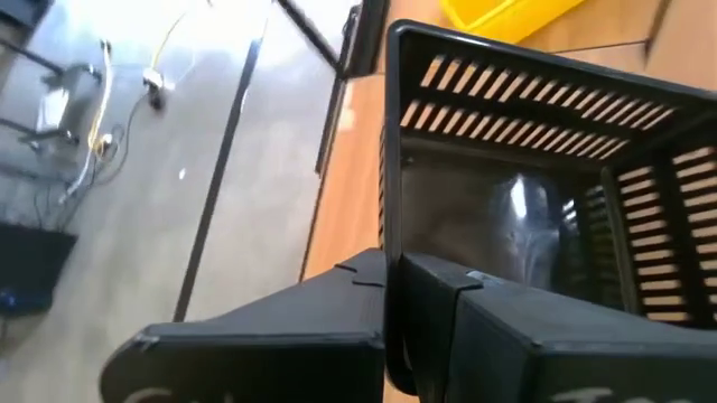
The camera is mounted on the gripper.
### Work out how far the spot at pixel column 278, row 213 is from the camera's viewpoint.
About 146.6 cm

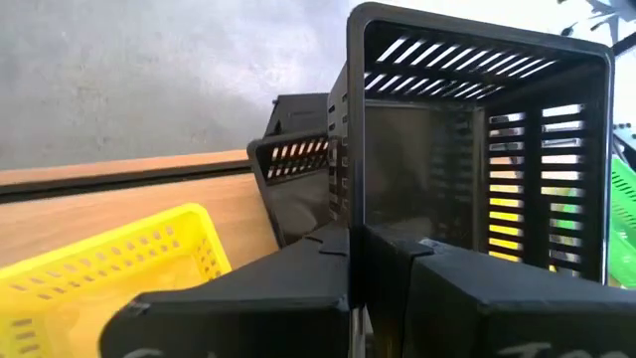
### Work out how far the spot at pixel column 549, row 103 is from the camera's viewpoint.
About 15.3 cm

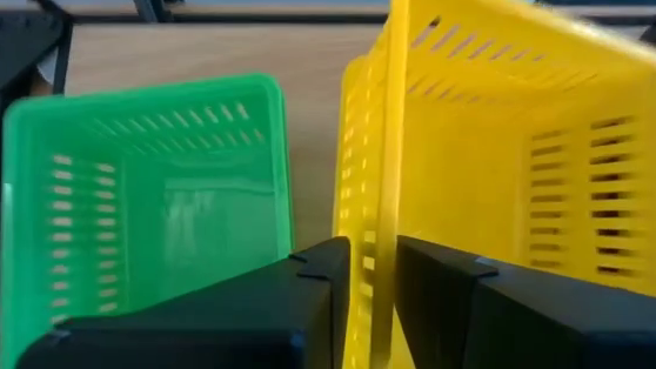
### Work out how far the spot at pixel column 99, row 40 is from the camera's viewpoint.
About 26.2 cm

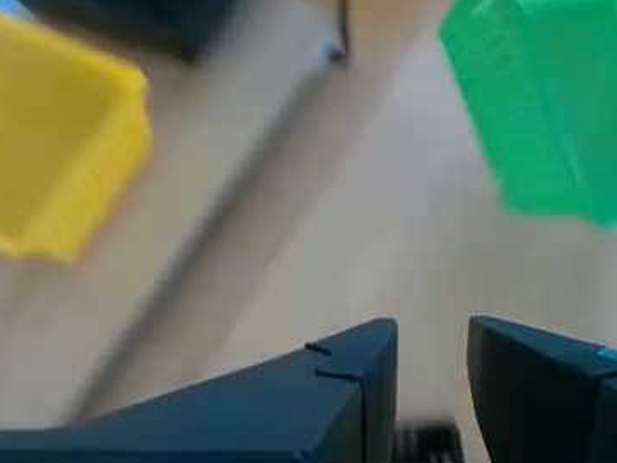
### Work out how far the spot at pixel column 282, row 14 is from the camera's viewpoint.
About 39.3 cm

